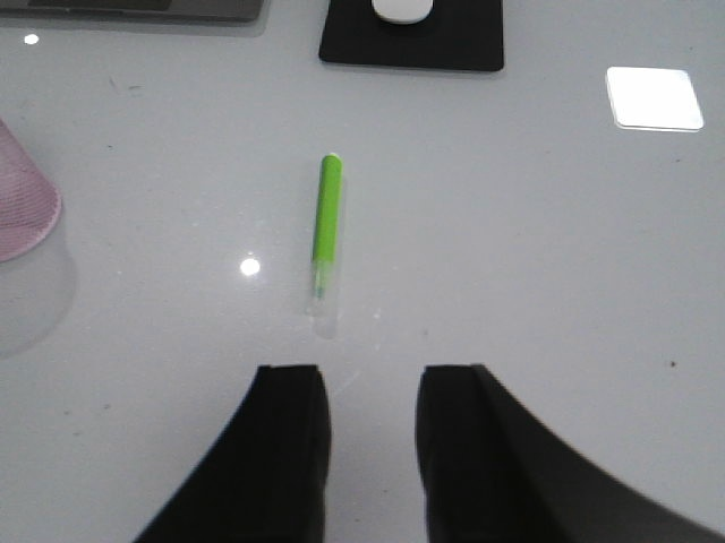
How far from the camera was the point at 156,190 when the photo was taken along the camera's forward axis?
1.403 ft

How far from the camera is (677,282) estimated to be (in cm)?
37.6

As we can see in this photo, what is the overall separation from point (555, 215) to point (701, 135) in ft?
0.490

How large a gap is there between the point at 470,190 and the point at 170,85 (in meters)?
0.276

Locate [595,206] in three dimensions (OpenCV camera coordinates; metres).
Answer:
(0.173, -0.038, 0.411)

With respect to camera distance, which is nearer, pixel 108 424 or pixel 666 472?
pixel 666 472

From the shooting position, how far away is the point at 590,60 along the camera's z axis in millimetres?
495

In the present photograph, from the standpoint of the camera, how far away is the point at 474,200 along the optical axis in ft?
1.367

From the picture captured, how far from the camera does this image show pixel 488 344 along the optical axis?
0.356 m

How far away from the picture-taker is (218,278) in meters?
0.385

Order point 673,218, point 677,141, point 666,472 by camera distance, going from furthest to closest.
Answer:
point 677,141
point 673,218
point 666,472

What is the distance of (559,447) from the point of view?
0.083m

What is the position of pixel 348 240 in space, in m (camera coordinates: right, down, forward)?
(-0.008, -0.013, 0.401)

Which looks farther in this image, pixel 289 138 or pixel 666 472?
pixel 289 138

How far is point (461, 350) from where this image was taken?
0.354 meters

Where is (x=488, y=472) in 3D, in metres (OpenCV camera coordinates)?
(0.019, 0.032, 0.084)

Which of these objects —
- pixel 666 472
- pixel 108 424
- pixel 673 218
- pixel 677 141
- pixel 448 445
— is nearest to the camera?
pixel 448 445

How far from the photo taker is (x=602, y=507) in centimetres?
7.0

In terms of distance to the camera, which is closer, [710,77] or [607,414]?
[607,414]

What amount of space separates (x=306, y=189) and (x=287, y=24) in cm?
20.1

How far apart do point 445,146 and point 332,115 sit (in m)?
0.099

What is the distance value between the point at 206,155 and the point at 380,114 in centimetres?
14.6

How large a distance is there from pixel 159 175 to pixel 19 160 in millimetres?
94
